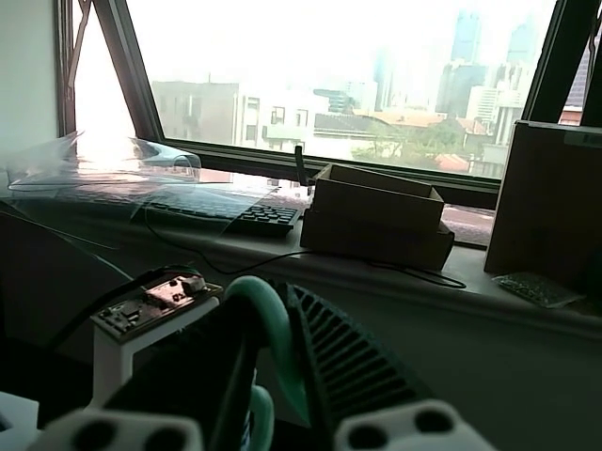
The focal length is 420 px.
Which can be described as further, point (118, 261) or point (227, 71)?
point (227, 71)

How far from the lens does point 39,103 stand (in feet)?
3.37

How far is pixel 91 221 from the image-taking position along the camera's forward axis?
0.65m

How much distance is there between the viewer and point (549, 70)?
78.7cm

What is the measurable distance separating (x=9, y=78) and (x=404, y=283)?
964 mm

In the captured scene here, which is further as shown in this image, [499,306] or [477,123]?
[477,123]

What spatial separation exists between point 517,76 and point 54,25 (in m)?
1.07

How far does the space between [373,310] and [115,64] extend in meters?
0.96

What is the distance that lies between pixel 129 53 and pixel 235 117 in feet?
1.03

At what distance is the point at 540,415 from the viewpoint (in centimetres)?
53.4

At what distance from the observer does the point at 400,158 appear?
40.01 inches

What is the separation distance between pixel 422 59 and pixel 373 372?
953 millimetres

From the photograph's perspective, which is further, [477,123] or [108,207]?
[477,123]

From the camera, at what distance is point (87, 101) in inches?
44.61

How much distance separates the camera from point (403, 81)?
0.96 m

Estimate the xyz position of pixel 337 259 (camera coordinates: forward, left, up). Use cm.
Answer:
(59.7, -3.4, -4.8)

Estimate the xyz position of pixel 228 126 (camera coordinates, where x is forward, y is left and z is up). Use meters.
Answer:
(1.125, 0.226, 0.264)

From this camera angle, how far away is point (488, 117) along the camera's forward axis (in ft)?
3.06

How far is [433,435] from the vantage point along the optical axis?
76 mm

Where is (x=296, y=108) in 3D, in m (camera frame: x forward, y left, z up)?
(1.055, 0.041, 0.292)

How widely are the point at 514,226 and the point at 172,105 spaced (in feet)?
3.04
